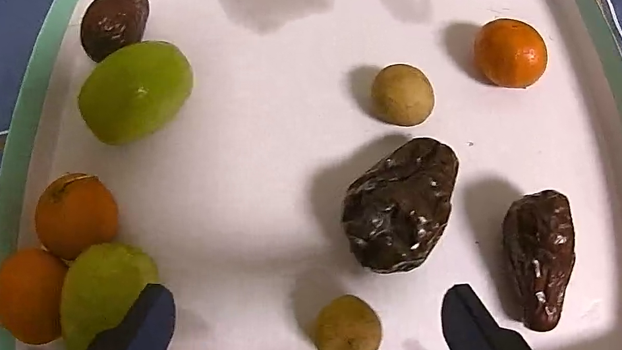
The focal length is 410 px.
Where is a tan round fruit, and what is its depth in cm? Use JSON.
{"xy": [401, 94], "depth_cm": 15.3}
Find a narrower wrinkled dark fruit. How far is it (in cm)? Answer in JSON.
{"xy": [539, 257], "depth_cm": 12.6}
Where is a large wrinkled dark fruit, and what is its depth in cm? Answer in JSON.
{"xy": [400, 205], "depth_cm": 12.6}
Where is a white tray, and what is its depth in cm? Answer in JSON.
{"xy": [43, 97], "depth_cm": 16.5}
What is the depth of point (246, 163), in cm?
16.7
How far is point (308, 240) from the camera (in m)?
0.156
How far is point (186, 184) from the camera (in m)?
0.164
